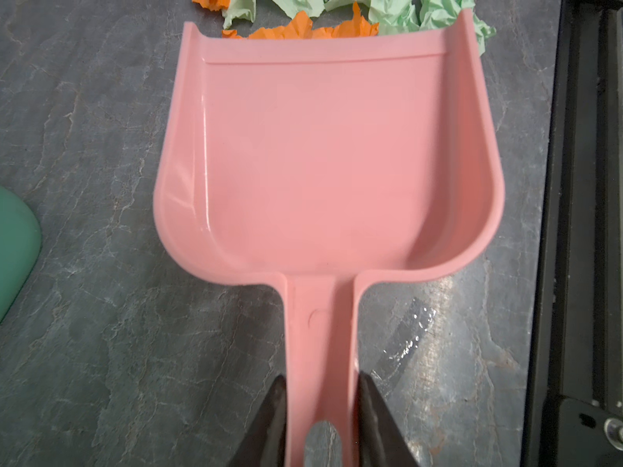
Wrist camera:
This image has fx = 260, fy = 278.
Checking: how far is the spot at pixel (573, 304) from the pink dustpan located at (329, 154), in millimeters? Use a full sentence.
The distance separating the spot at pixel (573, 304) and the pink dustpan located at (329, 154) is roughly 218 mm.

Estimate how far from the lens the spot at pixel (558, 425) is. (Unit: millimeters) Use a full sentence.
In this image, the depth of the spot at pixel (558, 425) is roughly 162 mm.

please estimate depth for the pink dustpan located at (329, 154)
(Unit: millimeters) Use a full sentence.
The range from the camera to the pink dustpan located at (329, 154) is 131 mm.

